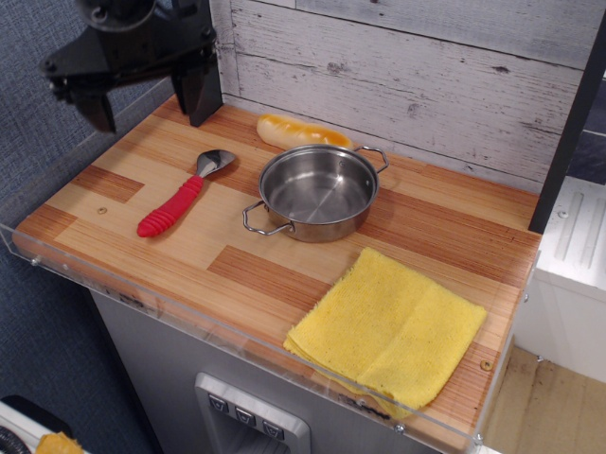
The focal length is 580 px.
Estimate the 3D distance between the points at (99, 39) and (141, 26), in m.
0.056
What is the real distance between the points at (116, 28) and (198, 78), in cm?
7.7
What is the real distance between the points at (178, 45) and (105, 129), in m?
0.082
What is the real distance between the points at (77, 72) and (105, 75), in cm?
2.4
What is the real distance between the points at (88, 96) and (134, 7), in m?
0.076
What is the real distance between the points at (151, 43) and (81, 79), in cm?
5.1
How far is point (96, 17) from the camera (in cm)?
29.2
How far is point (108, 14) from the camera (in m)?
0.293
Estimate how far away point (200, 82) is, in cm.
37.0
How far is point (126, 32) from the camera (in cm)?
31.0
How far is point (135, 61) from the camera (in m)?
0.334
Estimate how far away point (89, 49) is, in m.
0.336
